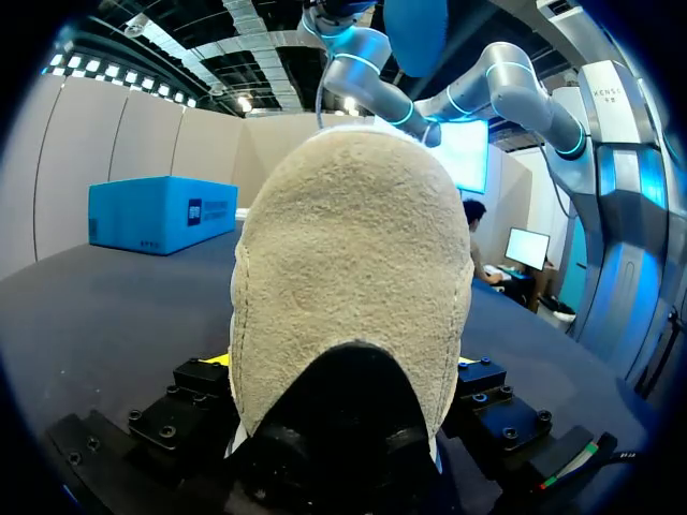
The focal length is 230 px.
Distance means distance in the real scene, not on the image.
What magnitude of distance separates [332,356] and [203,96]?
578.0 cm

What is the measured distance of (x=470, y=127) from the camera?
4.589 feet

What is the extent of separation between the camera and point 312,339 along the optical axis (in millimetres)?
56

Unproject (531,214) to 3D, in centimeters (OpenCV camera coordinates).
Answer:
(250.0, -63.8, 215.8)

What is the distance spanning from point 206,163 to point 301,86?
3493 millimetres

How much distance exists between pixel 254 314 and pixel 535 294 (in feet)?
8.677

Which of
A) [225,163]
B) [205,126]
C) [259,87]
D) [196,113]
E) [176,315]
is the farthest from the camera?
[259,87]

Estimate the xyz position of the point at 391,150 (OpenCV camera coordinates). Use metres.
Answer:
(0.015, -0.033, 0.060)

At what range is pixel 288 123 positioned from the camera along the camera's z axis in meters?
2.163

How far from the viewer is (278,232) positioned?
0.201 ft

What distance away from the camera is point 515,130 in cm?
255.4

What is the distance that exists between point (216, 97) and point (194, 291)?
5.717 m

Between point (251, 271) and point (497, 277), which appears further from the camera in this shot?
point (497, 277)

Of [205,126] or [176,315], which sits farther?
[205,126]

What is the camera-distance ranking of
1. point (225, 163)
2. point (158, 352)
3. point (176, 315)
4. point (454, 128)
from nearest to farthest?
point (158, 352), point (176, 315), point (454, 128), point (225, 163)

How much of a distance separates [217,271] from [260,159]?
244.3cm

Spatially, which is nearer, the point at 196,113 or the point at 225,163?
the point at 196,113

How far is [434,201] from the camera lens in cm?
6.2

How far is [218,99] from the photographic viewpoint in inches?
141.61

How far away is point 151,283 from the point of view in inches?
8.23

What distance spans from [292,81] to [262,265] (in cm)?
517.4

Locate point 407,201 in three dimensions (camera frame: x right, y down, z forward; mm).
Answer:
(18, -17, 60)

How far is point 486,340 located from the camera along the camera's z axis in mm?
199
